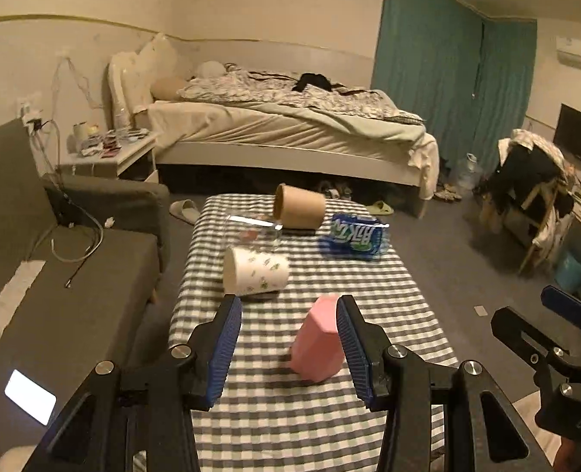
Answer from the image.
Prompt: Which of the spot at (400, 29) or the spot at (174, 377) is the shorter distance from the camera?
Response: the spot at (174, 377)

Prompt: Which of the spot at (311, 287) or the spot at (489, 76) is the shorter distance from the camera?
Response: the spot at (311, 287)

Prompt: Which of the spot at (377, 195) or the spot at (470, 89) is the shorter distance from the camera?
Response: the spot at (377, 195)

Prompt: Does the spot at (360, 179) sit beyond the 400 centimetres mark from the camera? Write 1 for yes and 0 for no.
Response: 0

Prompt: What is the distance between the spot at (311, 287) and the spot at (377, 195), measured point to point, in cm?
Response: about 164 centimetres

Prompt: Between the spot at (174, 377) and the spot at (489, 76), what's the distance, in cm?
Response: about 401 centimetres

Prompt: Next, the distance between the spot at (470, 89) and the spot at (400, 29). Give it in cm.
Response: about 127 centimetres

